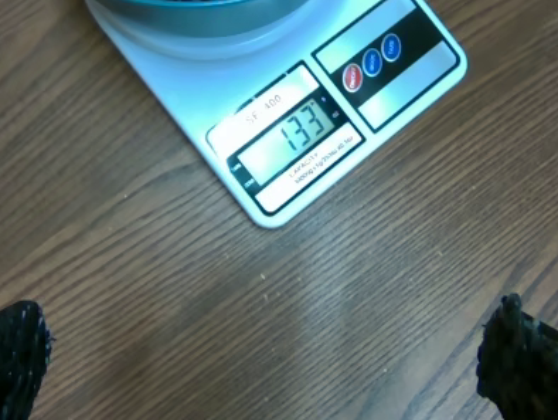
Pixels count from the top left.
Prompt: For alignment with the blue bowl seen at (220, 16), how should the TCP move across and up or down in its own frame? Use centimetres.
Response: left: 2.1 centimetres, up: 4.5 centimetres

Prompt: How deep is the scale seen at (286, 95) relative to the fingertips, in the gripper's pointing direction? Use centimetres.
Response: 16.8 centimetres

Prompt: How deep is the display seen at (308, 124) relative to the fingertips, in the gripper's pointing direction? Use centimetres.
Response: 16.1 centimetres

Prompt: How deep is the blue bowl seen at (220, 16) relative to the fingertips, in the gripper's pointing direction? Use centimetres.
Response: 11.9 centimetres

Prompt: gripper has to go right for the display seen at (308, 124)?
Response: yes

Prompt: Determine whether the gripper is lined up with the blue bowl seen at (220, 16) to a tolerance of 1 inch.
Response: no

